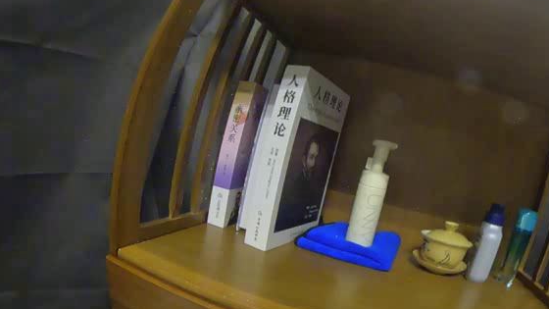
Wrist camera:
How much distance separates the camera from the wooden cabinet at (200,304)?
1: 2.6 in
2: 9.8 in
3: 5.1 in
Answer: 2: 9.8 in
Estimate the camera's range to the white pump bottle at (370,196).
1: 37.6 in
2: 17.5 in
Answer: 2: 17.5 in
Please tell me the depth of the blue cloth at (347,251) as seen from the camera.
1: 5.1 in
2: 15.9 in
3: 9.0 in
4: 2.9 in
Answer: 2: 15.9 in
